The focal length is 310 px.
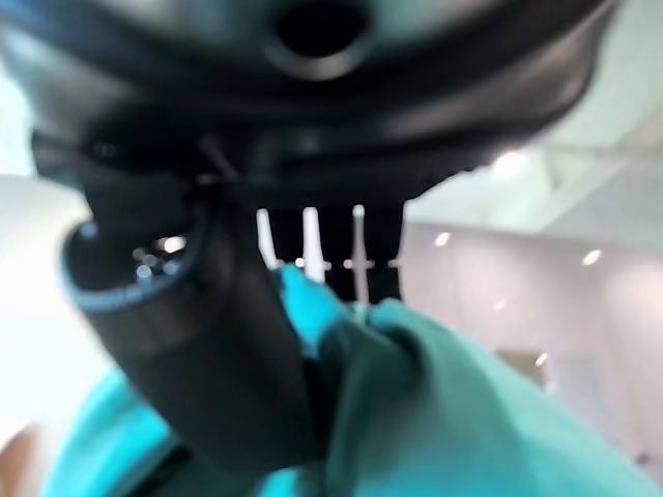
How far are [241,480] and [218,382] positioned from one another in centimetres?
3.7

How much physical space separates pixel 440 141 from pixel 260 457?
0.264 ft

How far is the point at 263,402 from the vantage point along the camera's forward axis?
0.219 ft

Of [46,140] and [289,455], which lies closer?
[46,140]

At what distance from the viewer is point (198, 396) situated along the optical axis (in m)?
0.062

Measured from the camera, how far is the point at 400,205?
0.117 m

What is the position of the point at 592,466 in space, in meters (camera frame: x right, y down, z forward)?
(0.072, 0.057, 0.085)

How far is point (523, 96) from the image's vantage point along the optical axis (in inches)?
2.38

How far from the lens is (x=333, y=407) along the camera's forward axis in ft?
0.255

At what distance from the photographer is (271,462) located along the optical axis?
7.6 cm

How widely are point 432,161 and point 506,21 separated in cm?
2.5

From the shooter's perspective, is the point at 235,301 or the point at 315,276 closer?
the point at 235,301

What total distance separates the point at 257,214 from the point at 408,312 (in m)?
0.052

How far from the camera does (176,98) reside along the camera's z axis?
0.045 metres

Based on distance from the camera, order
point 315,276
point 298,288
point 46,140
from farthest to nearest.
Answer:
point 315,276
point 298,288
point 46,140

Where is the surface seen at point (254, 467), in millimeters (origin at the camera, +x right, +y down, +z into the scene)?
(-18, 50, 75)

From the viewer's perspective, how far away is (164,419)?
0.066m

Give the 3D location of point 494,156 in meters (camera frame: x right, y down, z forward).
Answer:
(0.035, -0.022, 0.067)

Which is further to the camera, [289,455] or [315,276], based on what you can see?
[315,276]

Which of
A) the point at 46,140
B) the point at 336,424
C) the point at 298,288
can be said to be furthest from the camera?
the point at 298,288

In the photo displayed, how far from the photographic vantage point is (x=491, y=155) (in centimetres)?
6.6

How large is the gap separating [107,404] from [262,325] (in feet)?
0.320

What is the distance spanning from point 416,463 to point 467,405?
0.017 metres
